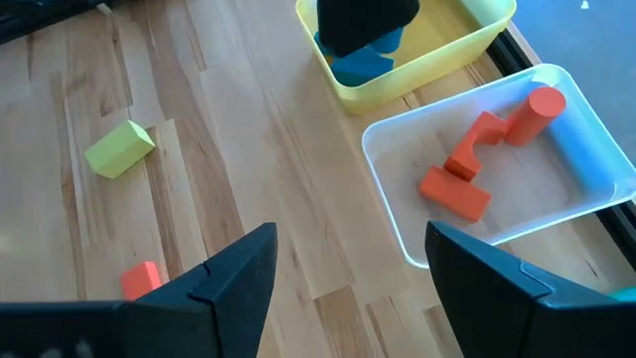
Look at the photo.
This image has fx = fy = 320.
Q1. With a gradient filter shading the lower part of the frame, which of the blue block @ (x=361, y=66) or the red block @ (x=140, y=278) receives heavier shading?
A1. The red block.

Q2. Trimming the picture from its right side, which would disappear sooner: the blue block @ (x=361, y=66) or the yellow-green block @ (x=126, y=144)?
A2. The blue block.

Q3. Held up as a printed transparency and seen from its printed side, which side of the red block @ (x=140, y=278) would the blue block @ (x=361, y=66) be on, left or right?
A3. Right.

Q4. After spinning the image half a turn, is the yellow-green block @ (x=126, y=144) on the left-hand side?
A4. No.

